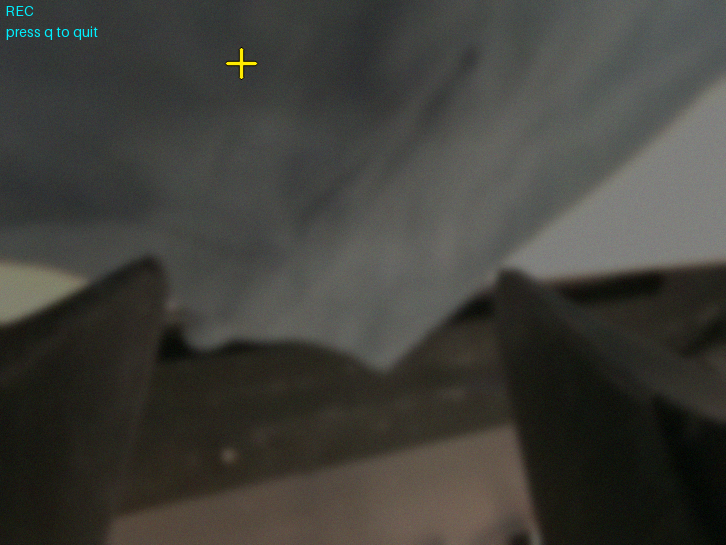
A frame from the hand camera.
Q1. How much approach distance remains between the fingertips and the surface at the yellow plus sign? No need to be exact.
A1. 4 centimeters

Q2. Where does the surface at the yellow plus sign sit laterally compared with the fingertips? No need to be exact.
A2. 2 centimeters left

